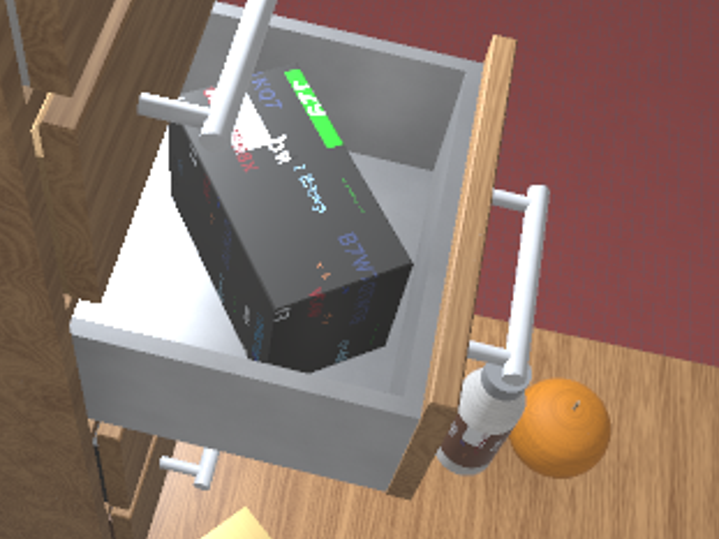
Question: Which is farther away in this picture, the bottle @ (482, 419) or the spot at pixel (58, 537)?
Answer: bottle @ (482, 419)

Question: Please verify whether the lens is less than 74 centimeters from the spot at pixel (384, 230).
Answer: Yes.

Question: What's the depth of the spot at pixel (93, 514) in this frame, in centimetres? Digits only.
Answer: 54.0

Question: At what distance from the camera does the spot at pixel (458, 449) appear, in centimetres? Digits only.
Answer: 72.3

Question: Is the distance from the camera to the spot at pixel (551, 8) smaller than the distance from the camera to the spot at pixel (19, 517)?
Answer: No.

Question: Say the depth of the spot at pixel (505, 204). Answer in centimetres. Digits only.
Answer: 52.0

